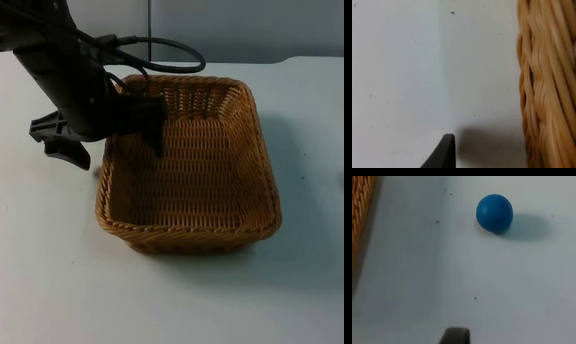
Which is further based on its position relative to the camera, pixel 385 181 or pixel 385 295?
pixel 385 181

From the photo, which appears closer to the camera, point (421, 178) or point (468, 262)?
point (468, 262)

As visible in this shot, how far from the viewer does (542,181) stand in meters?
0.532

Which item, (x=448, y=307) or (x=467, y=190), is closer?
(x=448, y=307)

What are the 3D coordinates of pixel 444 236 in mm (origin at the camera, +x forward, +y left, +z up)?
(495, 22, 26)

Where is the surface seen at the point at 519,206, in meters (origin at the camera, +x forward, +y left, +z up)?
(0.510, -0.064, 0.062)

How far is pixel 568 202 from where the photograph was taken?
50.5 centimetres

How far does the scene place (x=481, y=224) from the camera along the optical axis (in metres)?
0.477

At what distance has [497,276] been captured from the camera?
0.453 m

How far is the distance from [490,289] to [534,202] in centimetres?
13.0

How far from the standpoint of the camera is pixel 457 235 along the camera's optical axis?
493 mm

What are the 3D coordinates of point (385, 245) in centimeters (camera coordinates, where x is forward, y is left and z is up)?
(49.6, 8.6, 1.6)

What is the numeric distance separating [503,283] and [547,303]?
49 mm

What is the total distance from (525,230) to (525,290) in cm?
8.0

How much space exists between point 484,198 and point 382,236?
12.3 cm

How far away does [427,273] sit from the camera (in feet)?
1.526

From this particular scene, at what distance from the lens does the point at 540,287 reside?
438mm

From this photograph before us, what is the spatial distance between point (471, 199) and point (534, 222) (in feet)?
0.273

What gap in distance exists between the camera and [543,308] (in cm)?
42.3

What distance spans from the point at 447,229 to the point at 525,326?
0.490 feet

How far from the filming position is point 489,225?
0.469 m
